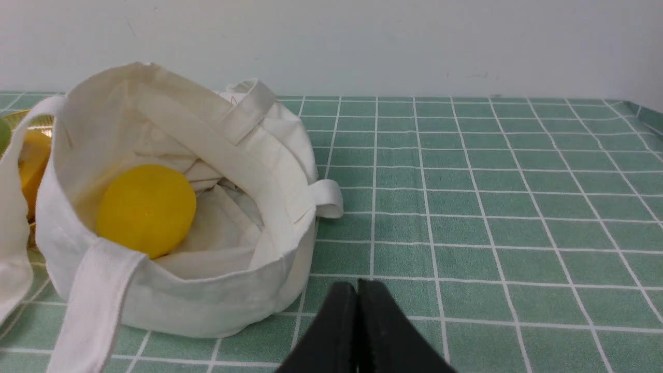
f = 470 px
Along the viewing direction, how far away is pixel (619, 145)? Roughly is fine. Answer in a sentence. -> The distance from the camera to pixel (619, 145) is 53 cm.
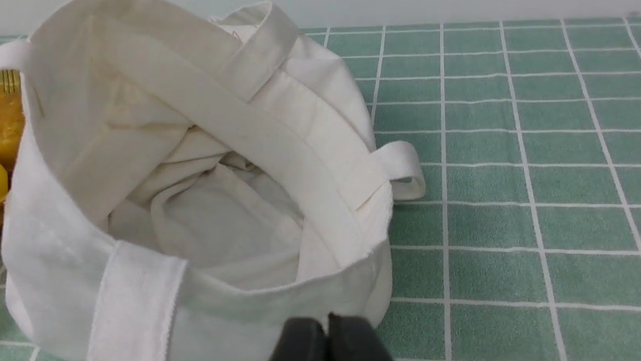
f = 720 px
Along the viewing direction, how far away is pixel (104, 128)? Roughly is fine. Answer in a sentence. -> The distance from the camera to pixel (104, 128) is 37 cm.
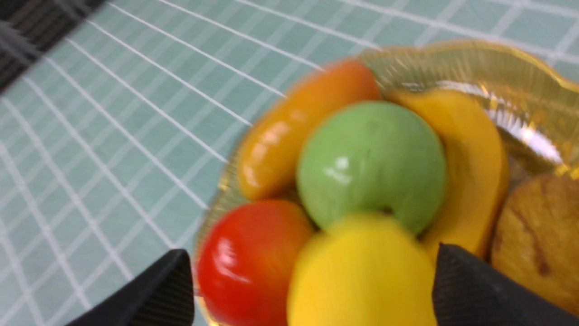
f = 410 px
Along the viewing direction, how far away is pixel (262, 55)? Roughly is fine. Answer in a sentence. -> The distance from the camera to pixel (262, 55) is 40 cm.
